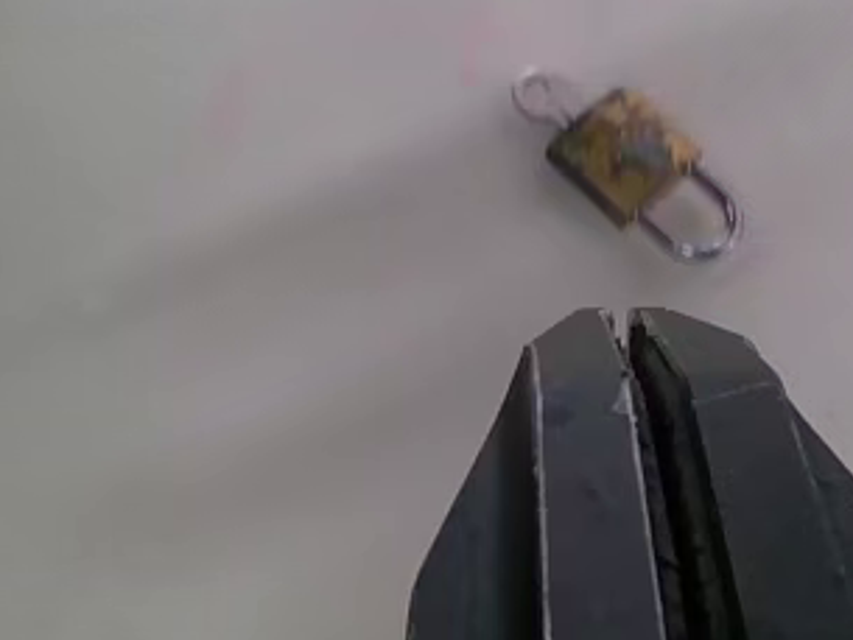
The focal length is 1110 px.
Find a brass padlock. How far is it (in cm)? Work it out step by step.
Pixel: (616, 149)
Endpoints: (535, 70), (726, 250)
Apparent size = sqrt((726 - 535)**2 + (250 - 70)**2) = 262 px
Physical size ~ 5.6 cm
Distance = focal length * physical size / apparent size = 1110 * 5.6 / 262 = 23.7 cm
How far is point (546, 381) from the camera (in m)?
0.077
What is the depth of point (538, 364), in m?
0.080
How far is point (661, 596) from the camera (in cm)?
6.4
